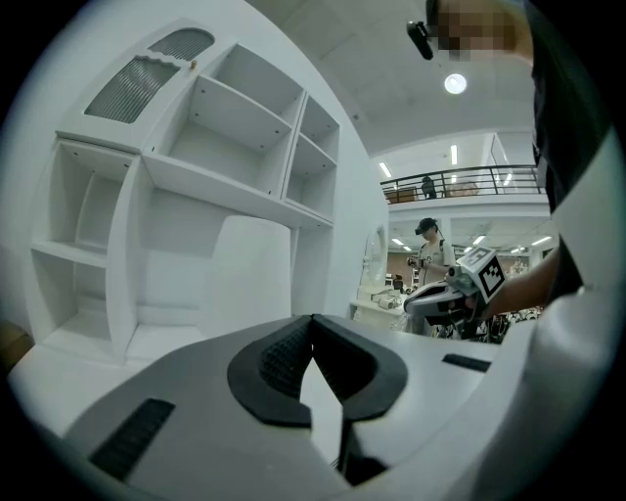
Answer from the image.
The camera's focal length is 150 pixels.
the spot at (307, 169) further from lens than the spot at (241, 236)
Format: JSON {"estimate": true}
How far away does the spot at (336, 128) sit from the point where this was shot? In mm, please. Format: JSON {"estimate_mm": 736}
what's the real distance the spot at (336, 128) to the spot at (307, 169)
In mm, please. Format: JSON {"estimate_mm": 334}
